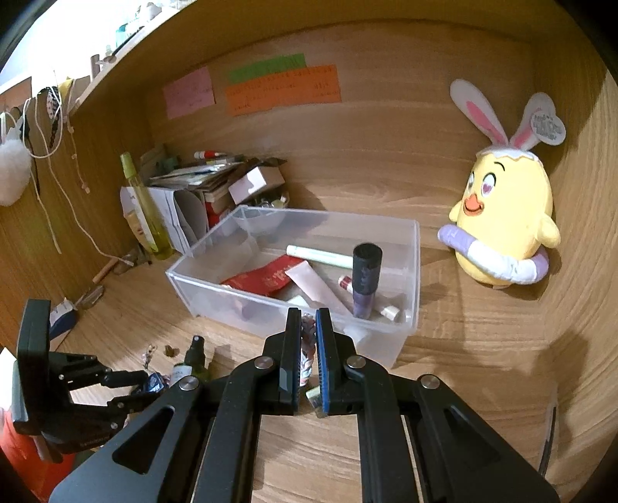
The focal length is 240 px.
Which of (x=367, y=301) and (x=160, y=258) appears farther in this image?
(x=160, y=258)

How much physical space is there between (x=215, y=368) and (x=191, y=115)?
474 millimetres

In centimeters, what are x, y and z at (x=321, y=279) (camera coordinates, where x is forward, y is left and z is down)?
(31.2, -2.3, 2.8)

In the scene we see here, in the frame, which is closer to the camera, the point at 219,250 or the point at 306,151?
the point at 219,250

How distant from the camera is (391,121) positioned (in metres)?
0.298

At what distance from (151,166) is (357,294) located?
1.602ft

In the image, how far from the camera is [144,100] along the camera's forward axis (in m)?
0.396

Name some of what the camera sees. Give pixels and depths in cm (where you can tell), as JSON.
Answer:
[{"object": "clear plastic box", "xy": [410, 271]}, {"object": "thin twisted rope", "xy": [307, 348]}, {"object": "yellow chick toy", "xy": [502, 217], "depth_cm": 18.6}]

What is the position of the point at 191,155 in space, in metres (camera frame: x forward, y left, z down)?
(0.459, 0.254, -0.228)

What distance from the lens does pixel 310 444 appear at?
0.506ft

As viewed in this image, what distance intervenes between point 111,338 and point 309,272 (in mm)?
324

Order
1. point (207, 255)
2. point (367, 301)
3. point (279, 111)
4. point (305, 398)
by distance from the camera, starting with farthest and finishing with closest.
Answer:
point (279, 111)
point (207, 255)
point (367, 301)
point (305, 398)

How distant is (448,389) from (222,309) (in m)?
0.231

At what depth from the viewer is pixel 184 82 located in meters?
0.349

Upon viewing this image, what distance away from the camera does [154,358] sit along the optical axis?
23.6 cm

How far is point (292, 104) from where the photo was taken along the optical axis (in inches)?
13.10

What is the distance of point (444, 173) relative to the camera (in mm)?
311

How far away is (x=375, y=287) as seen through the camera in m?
0.215
